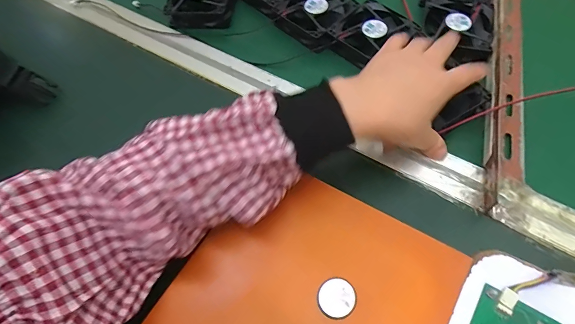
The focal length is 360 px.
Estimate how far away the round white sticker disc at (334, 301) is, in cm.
28.2
